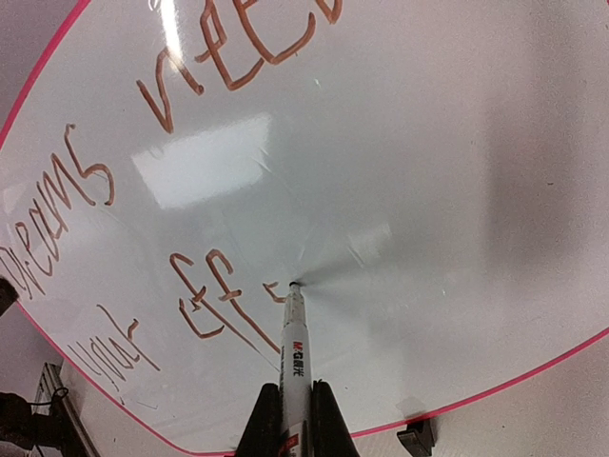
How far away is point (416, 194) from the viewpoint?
0.393 feet

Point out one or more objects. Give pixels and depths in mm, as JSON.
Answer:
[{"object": "white-barrelled marker pen", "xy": [292, 347], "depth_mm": 103}]

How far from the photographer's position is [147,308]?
172 millimetres

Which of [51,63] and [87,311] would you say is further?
[87,311]

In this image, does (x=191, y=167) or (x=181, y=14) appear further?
(x=191, y=167)

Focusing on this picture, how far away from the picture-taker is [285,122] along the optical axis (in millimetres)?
115

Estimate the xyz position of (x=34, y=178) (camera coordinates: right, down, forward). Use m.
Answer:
(-0.149, -0.029, 0.143)

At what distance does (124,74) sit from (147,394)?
23.0cm

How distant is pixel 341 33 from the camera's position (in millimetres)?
97

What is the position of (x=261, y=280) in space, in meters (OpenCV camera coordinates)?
(-0.017, 0.023, 0.149)

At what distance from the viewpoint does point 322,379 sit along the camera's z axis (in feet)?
0.58

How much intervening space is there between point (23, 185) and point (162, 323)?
0.12m

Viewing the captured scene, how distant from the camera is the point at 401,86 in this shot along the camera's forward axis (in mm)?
103

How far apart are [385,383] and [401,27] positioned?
0.18 m

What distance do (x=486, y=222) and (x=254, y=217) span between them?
97mm

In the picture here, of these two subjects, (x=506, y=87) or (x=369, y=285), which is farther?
(x=369, y=285)

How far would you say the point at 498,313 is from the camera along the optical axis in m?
0.14

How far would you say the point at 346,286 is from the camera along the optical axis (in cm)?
14.4
